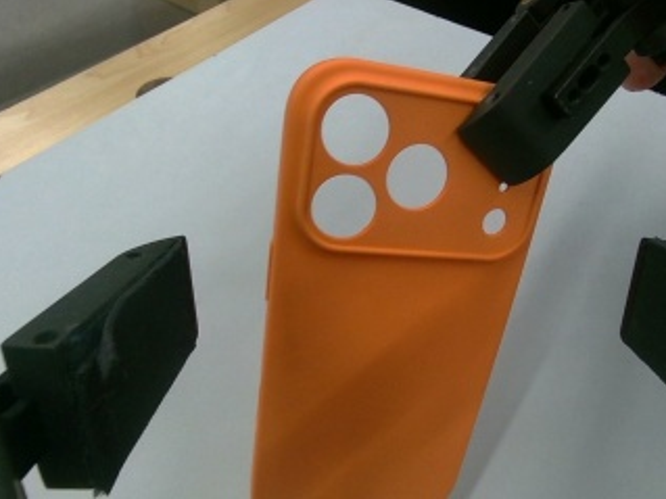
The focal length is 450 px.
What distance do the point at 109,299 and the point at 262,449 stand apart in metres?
0.09

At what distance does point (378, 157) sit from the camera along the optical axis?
0.11 m

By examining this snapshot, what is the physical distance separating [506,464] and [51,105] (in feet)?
1.46

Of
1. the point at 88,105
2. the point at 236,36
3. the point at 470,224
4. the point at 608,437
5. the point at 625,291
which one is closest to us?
the point at 470,224

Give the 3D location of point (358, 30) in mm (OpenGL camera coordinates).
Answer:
(25, 219, -450)

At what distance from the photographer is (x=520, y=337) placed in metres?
0.25

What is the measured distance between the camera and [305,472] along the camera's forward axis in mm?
145

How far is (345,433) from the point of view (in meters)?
0.14

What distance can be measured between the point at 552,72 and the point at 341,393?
10.3cm

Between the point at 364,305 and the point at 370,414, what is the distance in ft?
0.13

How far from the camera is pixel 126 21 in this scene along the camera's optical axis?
1.85 meters

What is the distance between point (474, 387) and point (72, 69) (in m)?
1.90

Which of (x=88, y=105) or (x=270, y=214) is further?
(x=88, y=105)

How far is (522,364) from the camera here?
238 millimetres

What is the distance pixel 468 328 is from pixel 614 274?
0.629 feet

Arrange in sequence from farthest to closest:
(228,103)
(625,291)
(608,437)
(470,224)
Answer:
(228,103)
(625,291)
(608,437)
(470,224)

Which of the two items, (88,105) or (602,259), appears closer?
(602,259)

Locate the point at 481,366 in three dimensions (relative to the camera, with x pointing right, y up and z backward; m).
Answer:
(0.047, -0.037, -0.141)

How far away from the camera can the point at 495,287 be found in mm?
130

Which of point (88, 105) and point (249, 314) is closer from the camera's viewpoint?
point (249, 314)

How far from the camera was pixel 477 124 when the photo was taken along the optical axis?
0.11 meters

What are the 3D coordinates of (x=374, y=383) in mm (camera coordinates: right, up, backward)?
(13, -40, -136)

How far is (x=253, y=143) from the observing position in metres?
0.35
